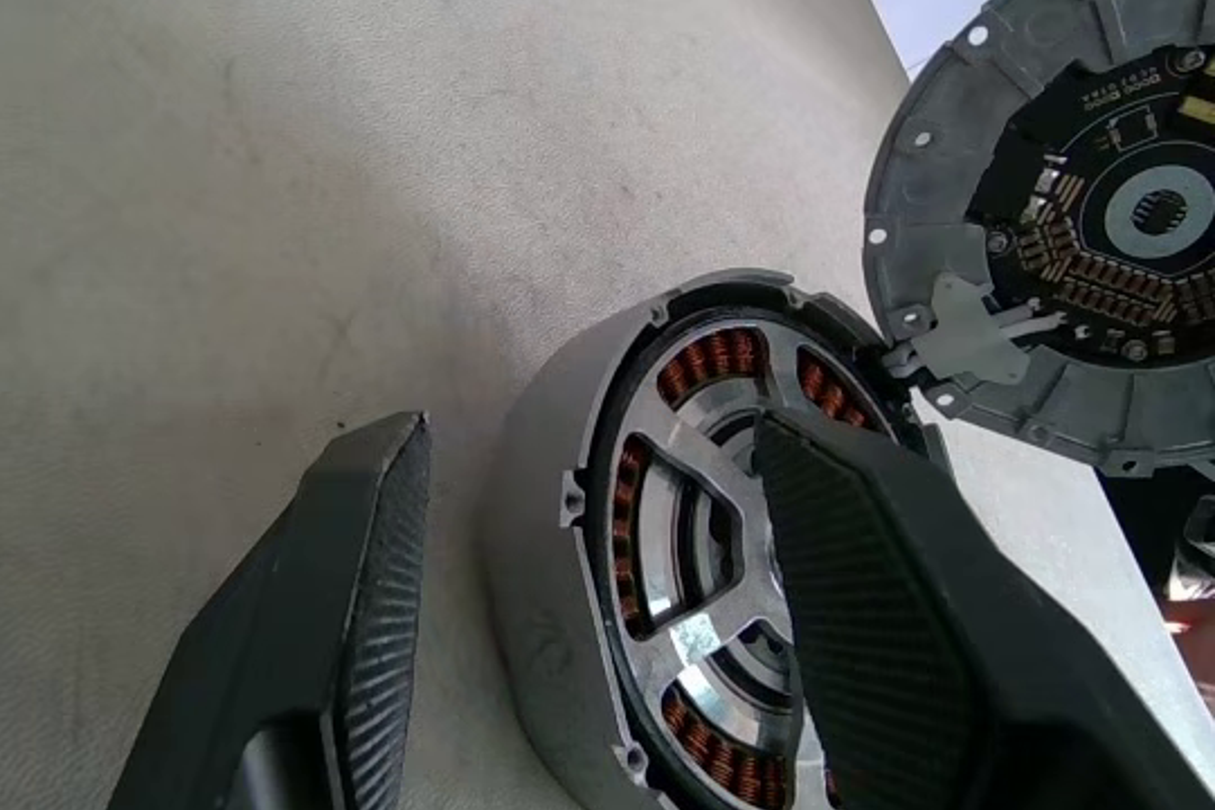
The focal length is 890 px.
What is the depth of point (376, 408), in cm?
13.2
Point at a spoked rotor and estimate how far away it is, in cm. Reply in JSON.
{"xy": [707, 592], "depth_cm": 12.8}
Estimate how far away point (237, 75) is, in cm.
14.2
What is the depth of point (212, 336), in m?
0.118
